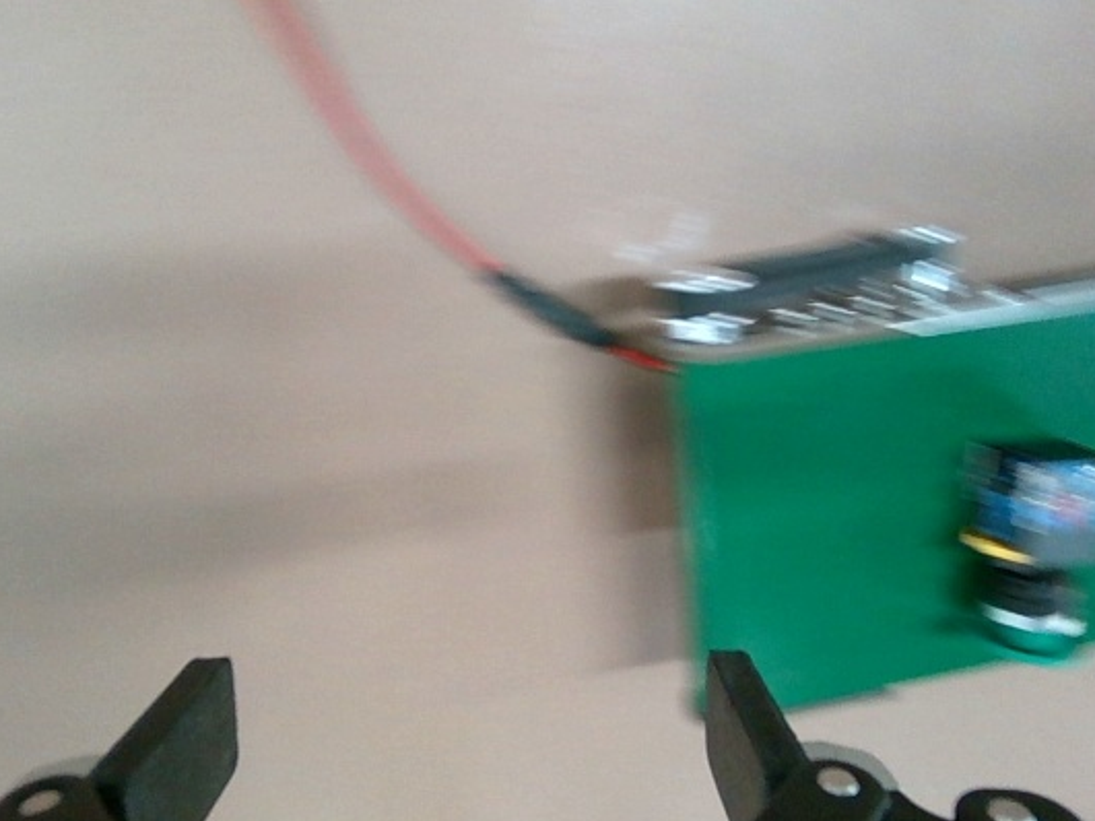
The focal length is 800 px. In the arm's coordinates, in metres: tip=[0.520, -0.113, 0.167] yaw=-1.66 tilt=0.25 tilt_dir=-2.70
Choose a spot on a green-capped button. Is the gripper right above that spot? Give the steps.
Green-capped button: at (1036, 549)
Spot straight below the gripper: (446, 394)
Gap right in the image: about 0.205 m
Gap up in the image: about -0.040 m
Image right, in the arm's axes = (cos(yaw), sin(yaw)) = (cos(-1.66), sin(-1.66)) = (-0.089, -0.996)
Image up, in the arm's axes = (-sin(yaw), cos(yaw)) = (0.996, -0.089)
Move = gap right * image right + gap up * image up = 0.205 * (-0.089, -0.996) + (-0.040) * (0.996, -0.089) = (-0.058, -0.201) m
Goal = tip + move = (0.520, -0.113) + (-0.058, -0.201) = (0.462, -0.314) m
Length of the move = sqrt((-0.058)^2 + (-0.201)^2) = 0.209 m
Lined up (within 0.02 m)? 0.209 >= 0.02, so no
